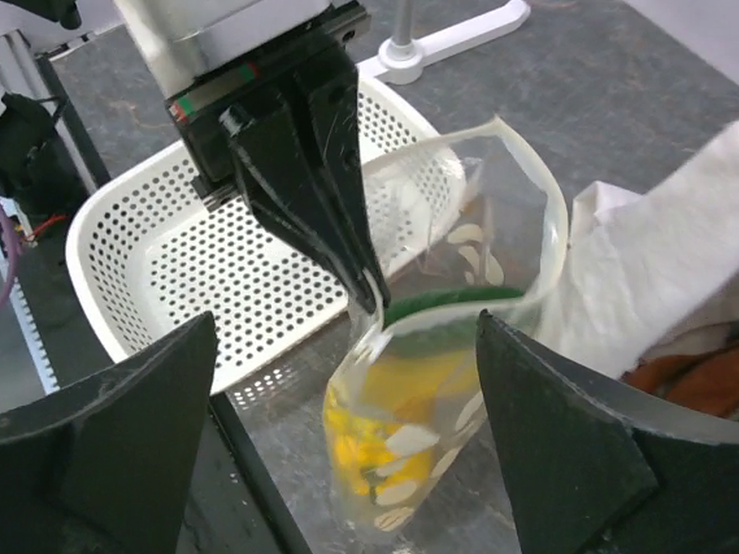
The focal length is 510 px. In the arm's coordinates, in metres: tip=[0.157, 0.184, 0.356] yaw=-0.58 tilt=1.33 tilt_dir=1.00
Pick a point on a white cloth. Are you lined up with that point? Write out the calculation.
White cloth: at (668, 263)
Spot straight below the gripper: (365, 454)
Error right in the image ≈ 0.123 m
Error up in the image ≈ 0.036 m
Image right, in the arm's axes = (cos(yaw), sin(yaw)) = (cos(-0.58), sin(-0.58)) = (0.836, -0.548)
Image up, in the arm's axes = (-sin(yaw), cos(yaw)) = (0.548, 0.836)
Move = error right × image right + error up × image up = 0.123 × (0.836, -0.548) + 0.036 × (0.548, 0.836) = (0.123, -0.037) m
Goal = tip + move = (0.157, 0.184) + (0.123, -0.037) = (0.280, 0.147) m
Length of the move = √(0.123² + (-0.037)²) = 0.128 m
Lined up (within 0.02 m)? 0.128 ≥ 0.02, so no
